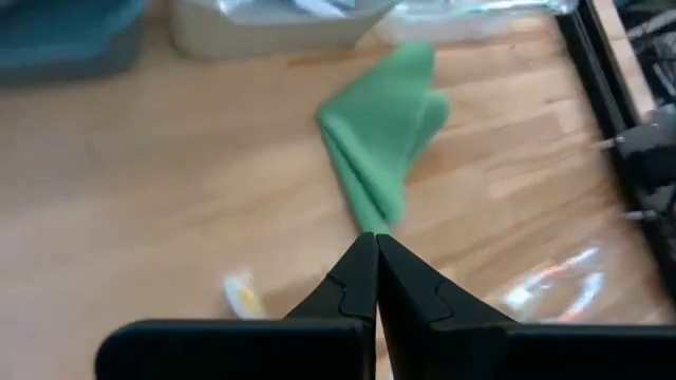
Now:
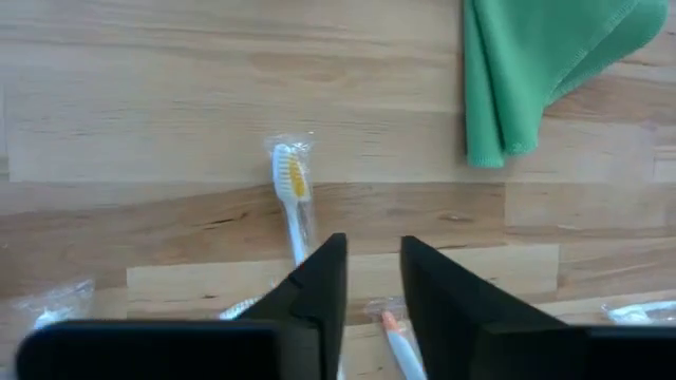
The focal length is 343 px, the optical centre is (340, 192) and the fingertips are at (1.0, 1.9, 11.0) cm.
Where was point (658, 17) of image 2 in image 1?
[444, 105]
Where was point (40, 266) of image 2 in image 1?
out of view
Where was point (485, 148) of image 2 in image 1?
[373, 223]
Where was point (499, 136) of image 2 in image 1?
[379, 213]
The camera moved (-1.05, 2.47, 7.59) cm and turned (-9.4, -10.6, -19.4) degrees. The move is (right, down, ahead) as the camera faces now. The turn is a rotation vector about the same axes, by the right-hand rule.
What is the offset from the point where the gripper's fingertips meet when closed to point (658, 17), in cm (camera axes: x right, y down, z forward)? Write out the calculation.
Same point in image 1: (444, 105)
Lens distortion: small
Without the rotation = (444, 105) rotated by (9.4, 10.6, 19.4) degrees = (562, 90)
Shift in x = 562 - 658 = -96 px
Pixels from centre = 562 - 340 = 222 px
Depth = (focal length * move right - pixels from centre * move ahead) / shift = (343 * (-1.05) - 222 * 7.59) / (-96) = (-360.15 - 1684.98) / (-96) = -2045.13 / (-96) = 21.3 cm
Right of the camera: about 20.0 cm
Down from the camera: about -11.0 cm
From the fingertips = (right, down, depth) - fingertips = (20.0, -11.0, 21.3) - (1.0, 1.9, 11.0) = (19.0, -12.9, 10.3) cm
If I closed now, would that point be between the fingertips? no
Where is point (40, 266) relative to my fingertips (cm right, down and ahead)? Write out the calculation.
Same point in image 1: out of view, so can't triangulate
Estimated depth: about 16.4 cm
Right of the camera: about -14.5 cm
Down from the camera: about 3.6 cm
From the fingertips = (right, down, depth) - fingertips = (-14.5, 3.6, 16.4) - (1.0, 1.9, 11.0) = (-15.5, 1.7, 5.4) cm
If I closed now, would that point be between the fingertips? no
